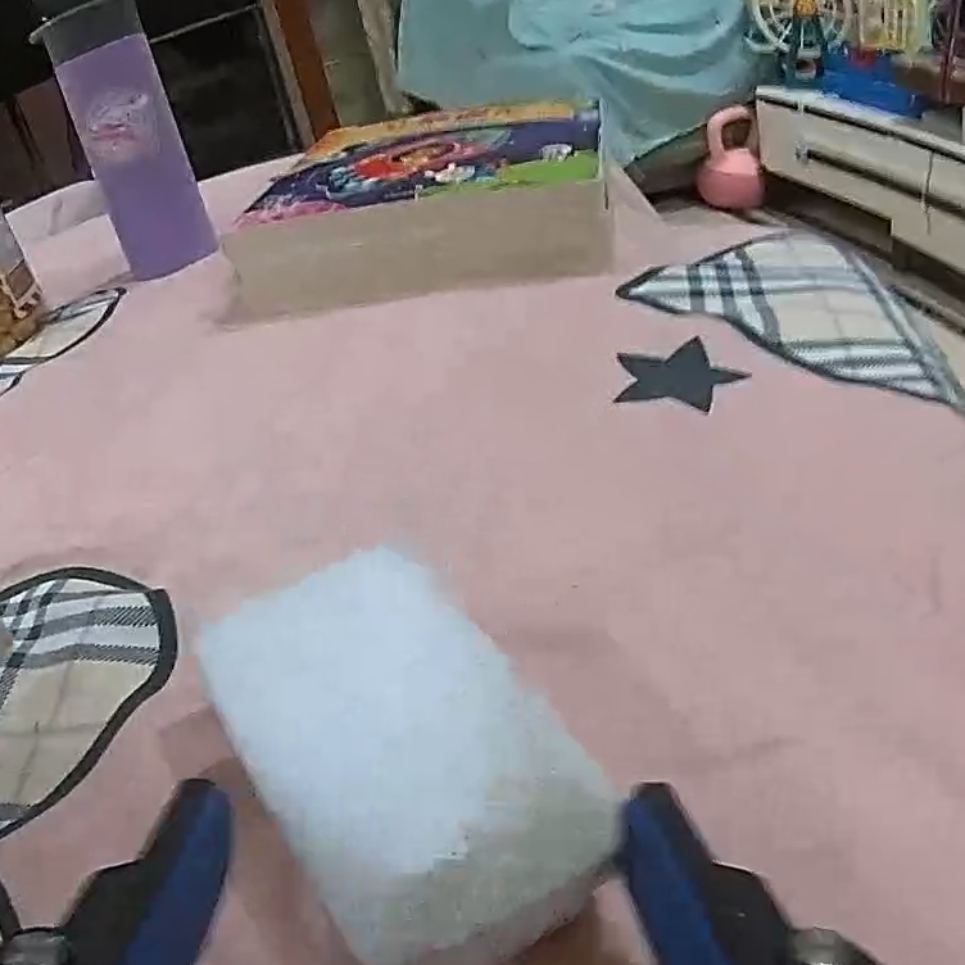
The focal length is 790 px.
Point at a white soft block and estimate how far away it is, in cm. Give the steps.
Position in the image: (435, 801)
Edges: (284, 836), (531, 690)
Size in pixels = √((531 - 284)² + (836 - 690)²) = 287 px
Real size ≈ 4.6 cm
Distance = focal length × real size / size in pixels = 790 × 4.6 / 287 = 12.7 cm
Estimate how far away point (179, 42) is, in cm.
286.6
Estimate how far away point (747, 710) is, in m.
0.150
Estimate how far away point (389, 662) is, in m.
0.137
